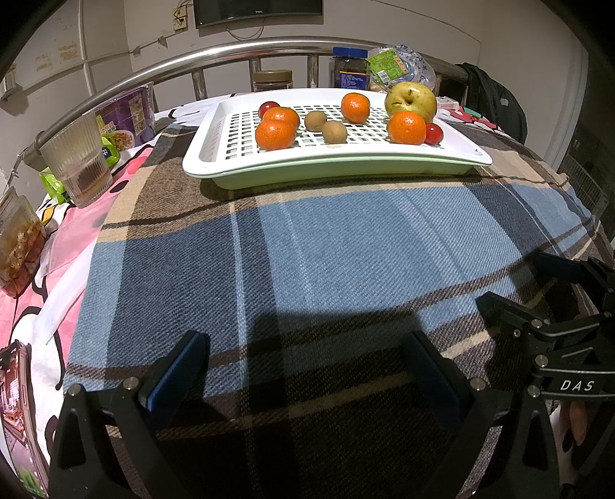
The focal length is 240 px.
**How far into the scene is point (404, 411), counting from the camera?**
8.7 cm.

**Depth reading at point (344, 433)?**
8.3 cm.

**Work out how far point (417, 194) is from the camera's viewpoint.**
18.4 cm.

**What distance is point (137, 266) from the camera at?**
13.5 cm.

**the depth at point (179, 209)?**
17.3 cm.

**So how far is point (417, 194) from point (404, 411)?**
17.1 cm.

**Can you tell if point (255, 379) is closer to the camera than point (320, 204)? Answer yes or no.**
Yes.

